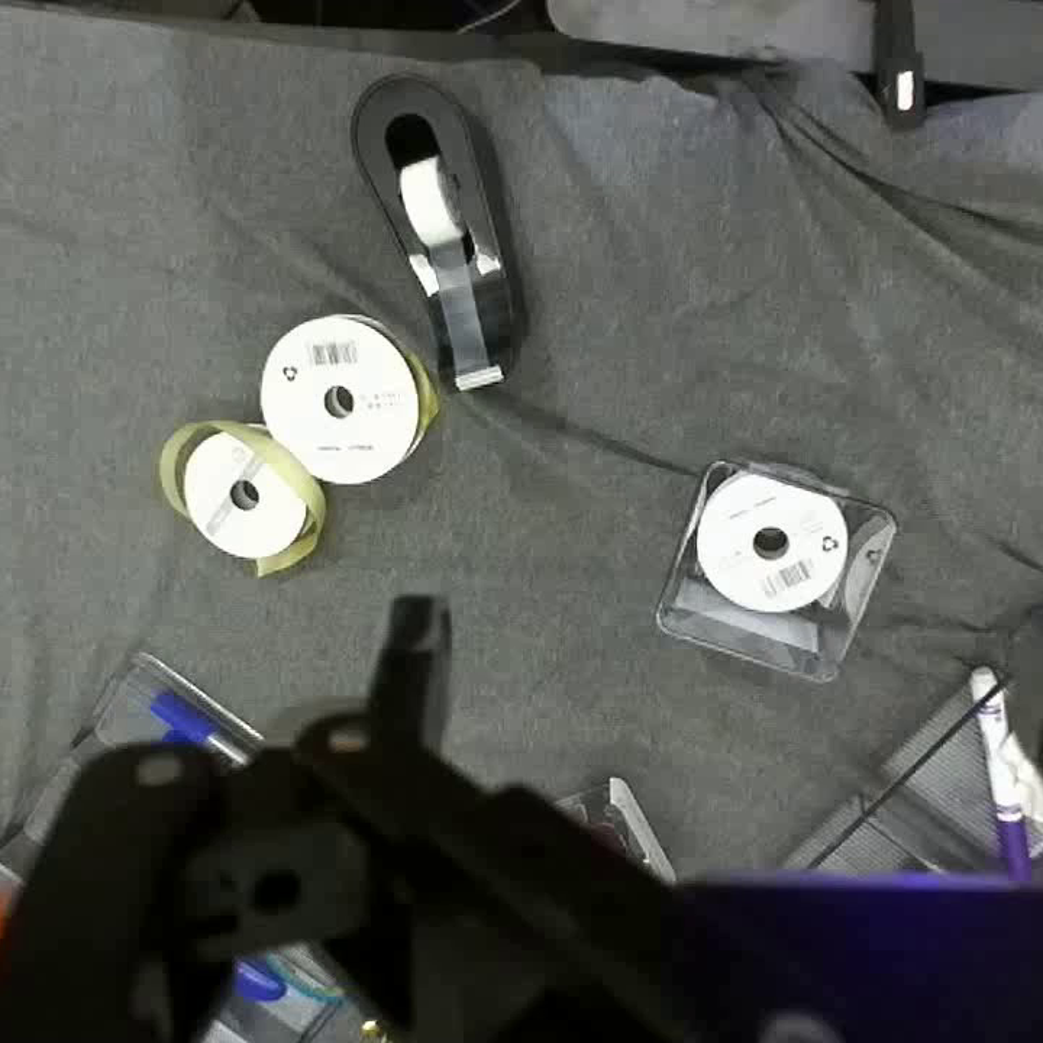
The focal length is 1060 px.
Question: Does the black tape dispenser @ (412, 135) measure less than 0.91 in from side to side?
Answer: no

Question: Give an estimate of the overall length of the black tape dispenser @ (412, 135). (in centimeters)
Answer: I'd put the black tape dispenser @ (412, 135) at 16 cm.

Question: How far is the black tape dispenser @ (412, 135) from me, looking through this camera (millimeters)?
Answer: About 552 mm from the camera.

